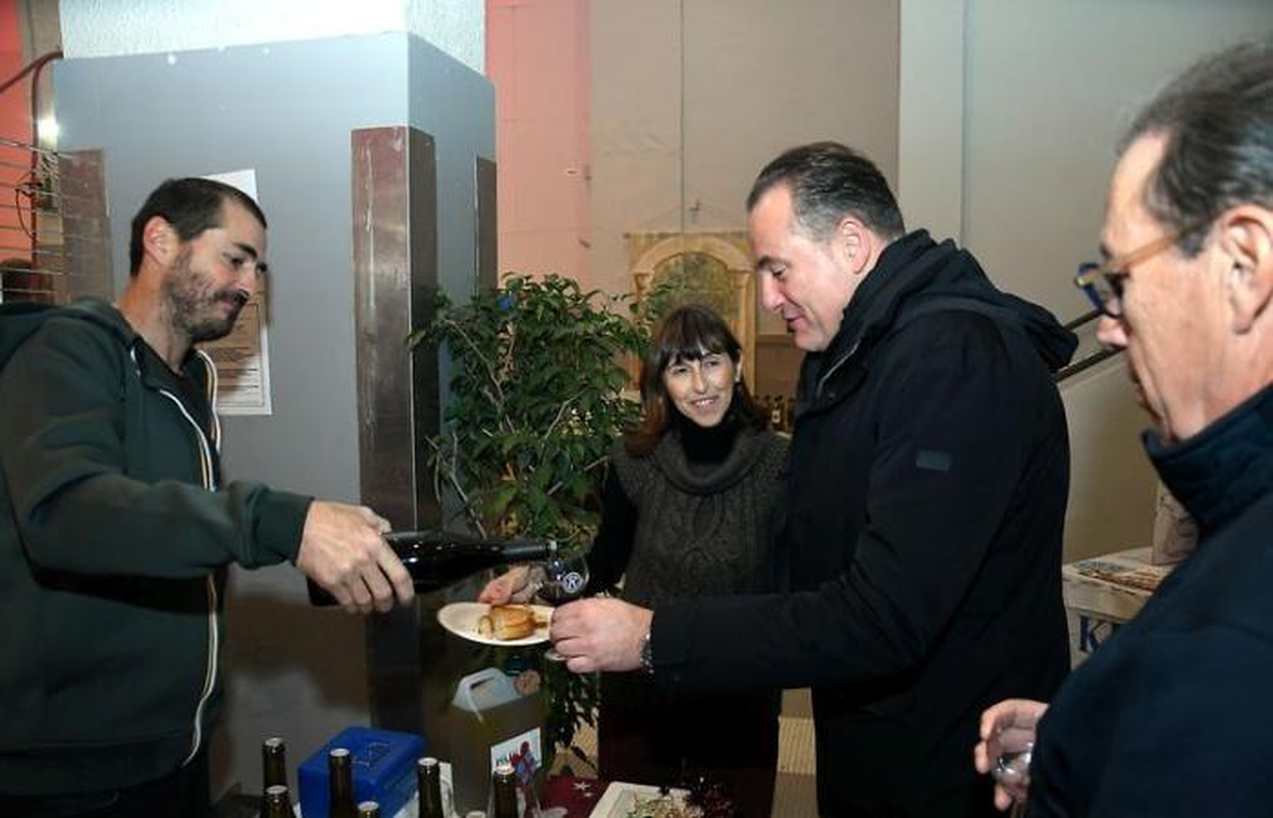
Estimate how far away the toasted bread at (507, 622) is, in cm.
194.4
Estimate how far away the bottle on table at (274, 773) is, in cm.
165.8
